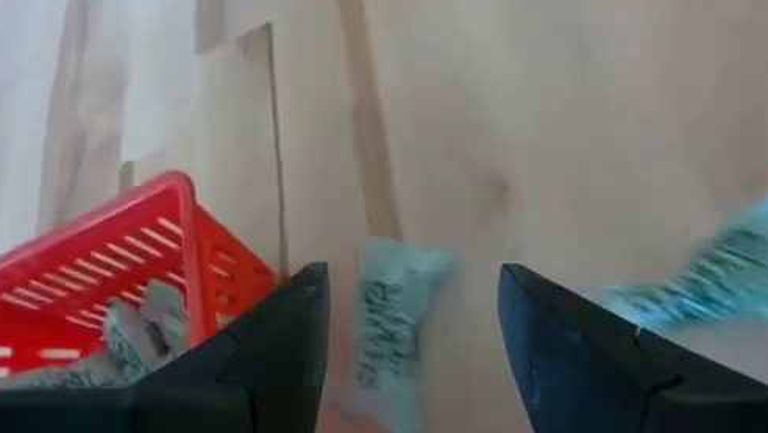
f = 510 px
Prompt: How far does the red basket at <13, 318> sit to either side of the jaws?
Options: left by 0.13 m | right by 0.13 m
Response: left by 0.13 m

Prompt: In gripper-forward terms, how far away is the stray packet at <405, 271> from the tips?
Options: 0.04 m | 0.02 m
Response: 0.04 m

Prompt: How far is it, along the gripper's heading, from the fingertips to the red basket? No need to be exact.
Response: 0.05 m

Prompt: Relative to the claw's center line in the wrist camera, how far up or down is the red basket?
Options: up by 0.04 m | down by 0.04 m
Response: down by 0.04 m

